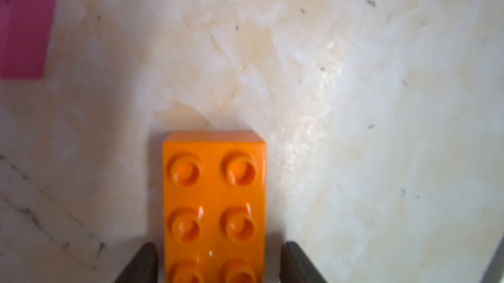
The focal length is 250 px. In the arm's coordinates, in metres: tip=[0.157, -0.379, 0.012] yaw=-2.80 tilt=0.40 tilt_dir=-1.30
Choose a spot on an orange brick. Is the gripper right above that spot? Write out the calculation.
Orange brick: pixel (213, 162)
Spot straight below the gripper: (218, 257)
Error right in the image ≈ -0.001 m
Error up in the image ≈ 0.038 m
Image right, in the arm's axes = (cos(yaw), sin(yaw)) = (cos(-2.80), sin(-2.80)) = (-0.942, -0.335)
Image up, in the arm's axes = (-sin(yaw), cos(yaw)) = (0.335, -0.942)
Move = error right * image right + error up * image up = -0.001 * (-0.942, -0.335) + 0.038 * (0.335, -0.942) = (0.014, -0.035) m
Target = tip + move = (0.157, -0.379) + (0.014, -0.035) = (0.171, -0.414) m
Length of the move = sqrt(0.014^2 + (-0.035)^2) = 0.038 m
Lined up (within 0.02 m)? 0.038 >= 0.02, so no
